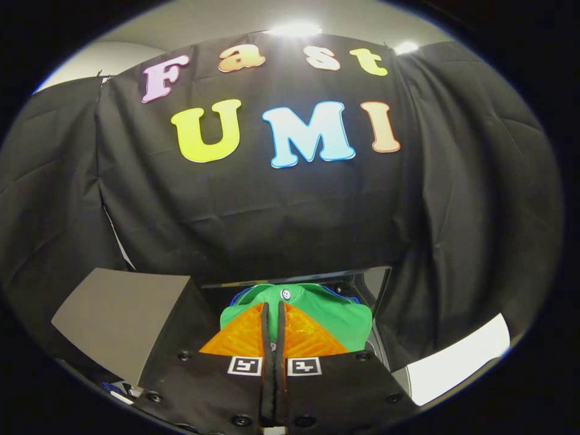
How long would a straight line from the spot at pixel (168, 234) to the green garment at (334, 320) be?
A) 653 millimeters
B) 965 millimeters
C) 1426 millimeters
D) 442 millimeters
Answer: B
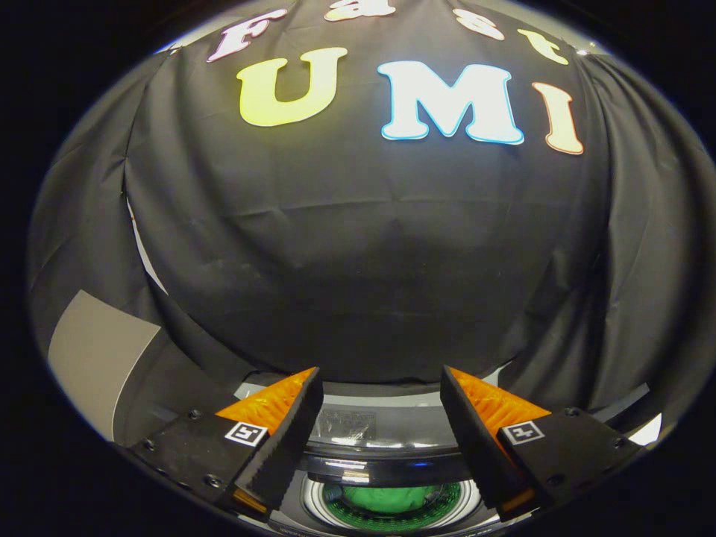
How long would a straight line from the spot at pixel (212, 208) to the spot at pixel (462, 276) be?
A) 795 millimeters
B) 1739 millimeters
Answer: A
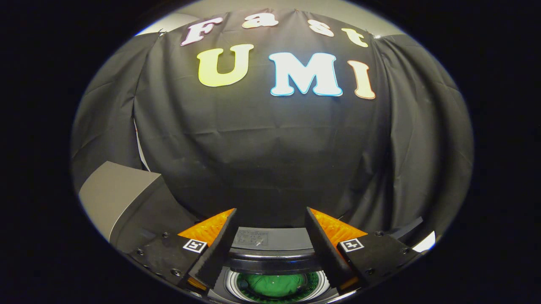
How long would a straight line from the spot at pixel (284, 65) to the washing machine at (270, 247) be?
A) 1650 millimeters
B) 1166 millimeters
C) 824 millimeters
D) 582 millimeters
Answer: C
